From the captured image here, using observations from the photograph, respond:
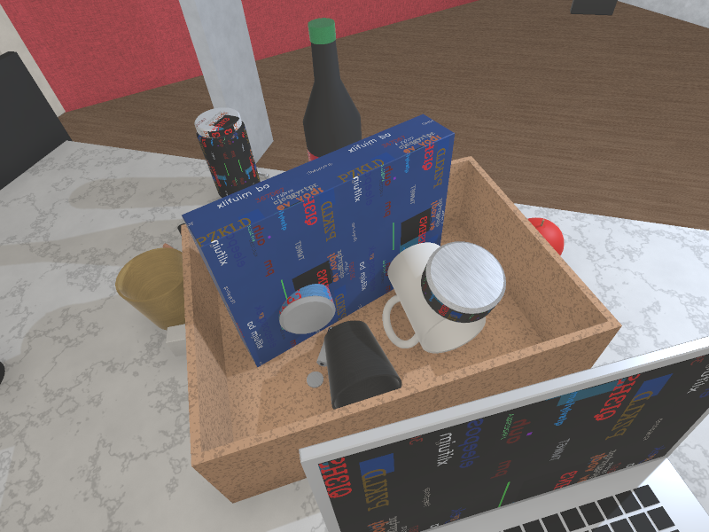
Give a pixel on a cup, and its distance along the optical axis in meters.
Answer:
(152, 283), 0.581 meters

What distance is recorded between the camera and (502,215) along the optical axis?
1.764 ft

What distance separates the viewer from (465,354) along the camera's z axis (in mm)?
518

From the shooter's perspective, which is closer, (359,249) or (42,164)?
(359,249)

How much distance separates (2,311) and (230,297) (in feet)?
1.42

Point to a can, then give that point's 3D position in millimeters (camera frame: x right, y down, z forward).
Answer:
[463, 282], at (112, 17, 436)

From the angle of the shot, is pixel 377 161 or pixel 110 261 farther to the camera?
pixel 110 261

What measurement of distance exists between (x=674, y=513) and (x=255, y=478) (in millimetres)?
387

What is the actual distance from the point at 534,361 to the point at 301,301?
9.54 inches

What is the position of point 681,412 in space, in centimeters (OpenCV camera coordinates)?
(26.4, 11.9, 34.2)

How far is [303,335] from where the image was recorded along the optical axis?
21.07 inches

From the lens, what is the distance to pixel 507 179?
5.757 feet

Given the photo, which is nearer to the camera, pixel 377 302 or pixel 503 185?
pixel 377 302

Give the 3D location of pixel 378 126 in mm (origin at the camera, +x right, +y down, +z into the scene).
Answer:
(121, -691, 2093)

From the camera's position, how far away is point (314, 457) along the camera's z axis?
9.61 inches

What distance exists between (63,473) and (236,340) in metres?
0.23

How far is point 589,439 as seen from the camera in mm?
331

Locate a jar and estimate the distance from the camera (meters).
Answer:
(227, 150), 0.666 meters

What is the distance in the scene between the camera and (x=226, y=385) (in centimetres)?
50.3

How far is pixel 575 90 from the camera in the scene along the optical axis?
220.9 cm
